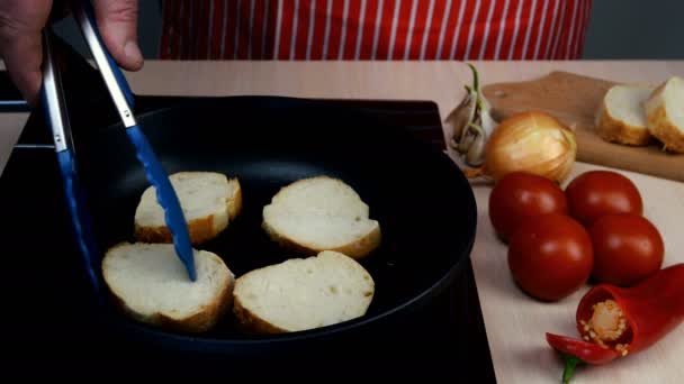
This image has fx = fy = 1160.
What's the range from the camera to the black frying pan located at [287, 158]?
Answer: 34.9 in
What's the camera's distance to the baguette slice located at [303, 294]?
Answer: 28.7 in
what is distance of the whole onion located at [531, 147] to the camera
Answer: 34.2 in
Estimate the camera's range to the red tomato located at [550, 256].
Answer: 29.8 in
